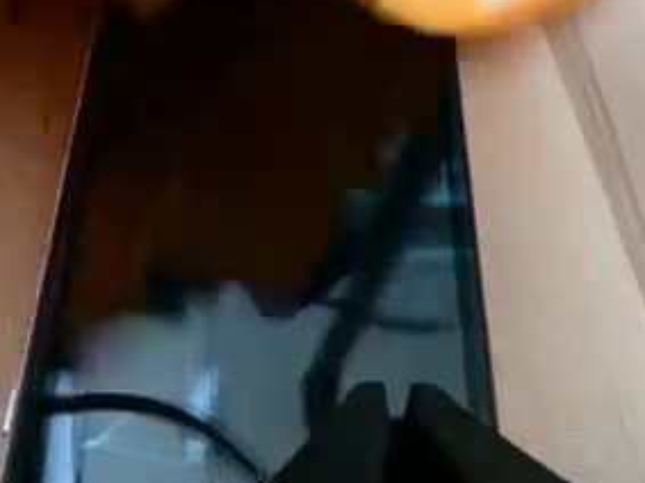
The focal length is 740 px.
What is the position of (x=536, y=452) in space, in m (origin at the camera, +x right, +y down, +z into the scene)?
(0.026, 0.026, 0.088)

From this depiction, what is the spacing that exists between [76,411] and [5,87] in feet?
0.167

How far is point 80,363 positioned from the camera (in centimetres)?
8.8

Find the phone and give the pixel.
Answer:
(260, 313)

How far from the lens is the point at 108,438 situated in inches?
3.28

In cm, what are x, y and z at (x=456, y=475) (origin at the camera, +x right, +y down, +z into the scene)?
(1.4, 2.5, 7.6)

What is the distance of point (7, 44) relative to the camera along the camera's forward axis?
4.45 inches

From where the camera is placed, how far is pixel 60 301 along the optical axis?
3.62 inches

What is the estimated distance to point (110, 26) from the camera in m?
0.119

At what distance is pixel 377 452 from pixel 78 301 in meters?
0.042

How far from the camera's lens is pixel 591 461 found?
3.48 inches

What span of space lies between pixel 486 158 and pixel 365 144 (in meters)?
0.018

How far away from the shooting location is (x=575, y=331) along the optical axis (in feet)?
0.319

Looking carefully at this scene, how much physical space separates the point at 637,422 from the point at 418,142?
50 mm

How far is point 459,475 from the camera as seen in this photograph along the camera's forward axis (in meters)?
0.076
